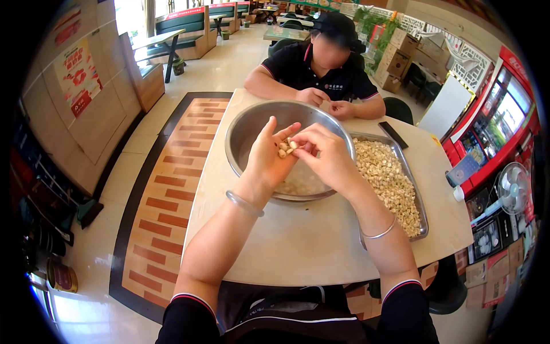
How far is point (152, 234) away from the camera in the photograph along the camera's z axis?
3.099 feet

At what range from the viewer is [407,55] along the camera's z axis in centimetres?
179.6

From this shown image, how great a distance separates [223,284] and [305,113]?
612mm

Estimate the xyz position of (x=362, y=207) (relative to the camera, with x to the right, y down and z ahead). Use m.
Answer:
(0.134, 0.052, 0.251)

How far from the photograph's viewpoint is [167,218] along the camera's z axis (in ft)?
3.398

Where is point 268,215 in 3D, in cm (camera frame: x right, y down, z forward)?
(-2.0, 9.7, 40.4)

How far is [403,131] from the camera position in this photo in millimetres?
659

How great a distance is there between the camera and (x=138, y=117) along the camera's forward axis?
145.3 cm

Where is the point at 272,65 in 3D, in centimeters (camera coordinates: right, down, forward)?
(-1.8, -45.9, 64.3)

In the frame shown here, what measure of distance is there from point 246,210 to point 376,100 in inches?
27.81

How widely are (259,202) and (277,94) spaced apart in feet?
1.541

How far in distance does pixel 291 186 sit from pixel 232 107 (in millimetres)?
391

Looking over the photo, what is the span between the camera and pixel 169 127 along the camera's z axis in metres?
2.810

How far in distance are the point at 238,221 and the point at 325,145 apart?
0.174 metres

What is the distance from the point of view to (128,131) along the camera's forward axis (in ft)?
4.608

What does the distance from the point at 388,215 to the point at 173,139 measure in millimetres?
1680

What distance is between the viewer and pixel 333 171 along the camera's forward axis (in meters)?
0.255

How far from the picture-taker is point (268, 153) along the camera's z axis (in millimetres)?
275
